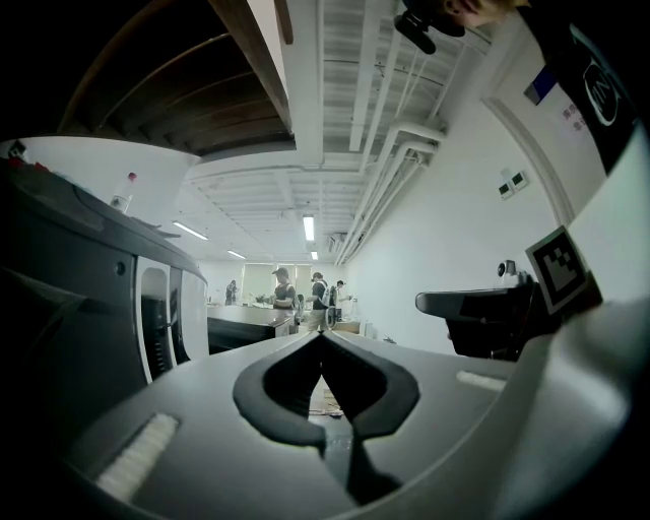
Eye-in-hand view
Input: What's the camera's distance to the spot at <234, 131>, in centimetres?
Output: approximately 108.5 centimetres
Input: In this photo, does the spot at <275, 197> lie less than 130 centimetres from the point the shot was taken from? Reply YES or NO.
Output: NO
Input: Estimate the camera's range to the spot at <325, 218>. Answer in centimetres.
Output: approximately 342.4 centimetres
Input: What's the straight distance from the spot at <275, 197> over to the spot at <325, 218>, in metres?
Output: approximately 1.247 metres
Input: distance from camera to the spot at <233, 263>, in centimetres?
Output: approximately 433.0 centimetres
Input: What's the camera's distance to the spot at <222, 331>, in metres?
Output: approximately 0.545 metres
